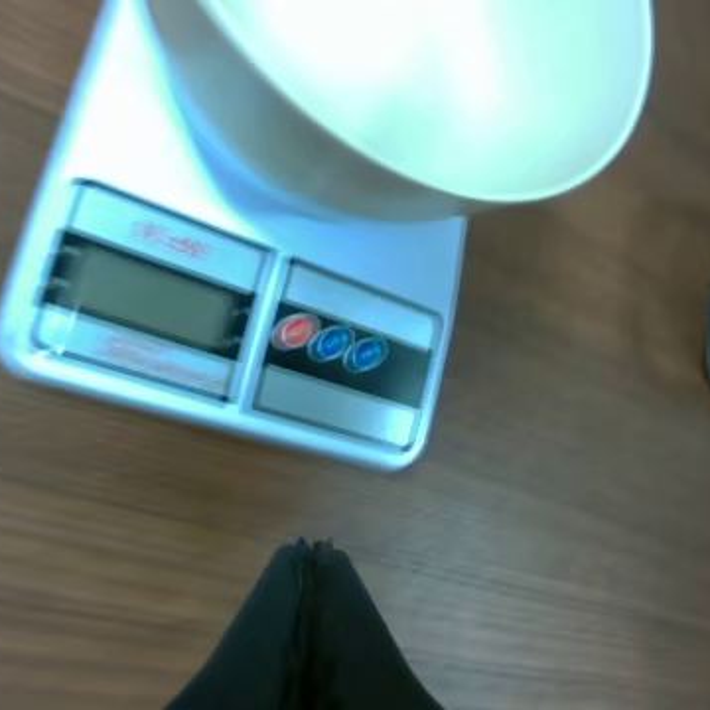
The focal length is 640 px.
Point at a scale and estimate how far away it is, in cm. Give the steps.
Position in the image: (241, 312)
Endpoints: (43, 176), (451, 312)
Size in the image = sqrt((451 - 43)^2 + (312 - 176)^2) = 430 px
True size ≈ 15.3 cm
Distance = focal length * true size / size in the image = 640 * 15.3 / 430 = 22.8 cm
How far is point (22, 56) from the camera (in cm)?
21.8
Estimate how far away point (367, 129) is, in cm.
23.1
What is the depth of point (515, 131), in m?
0.23
